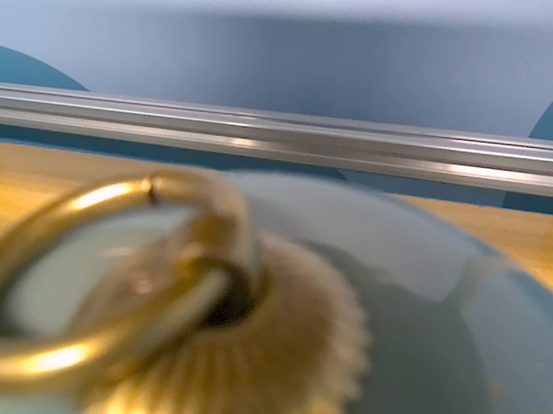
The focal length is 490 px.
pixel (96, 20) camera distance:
19.1 inches
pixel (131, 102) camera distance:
19.1 inches
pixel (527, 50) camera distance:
16.1 inches
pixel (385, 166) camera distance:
16.8 inches
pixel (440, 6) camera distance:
16.1 inches
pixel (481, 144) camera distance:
16.5 inches
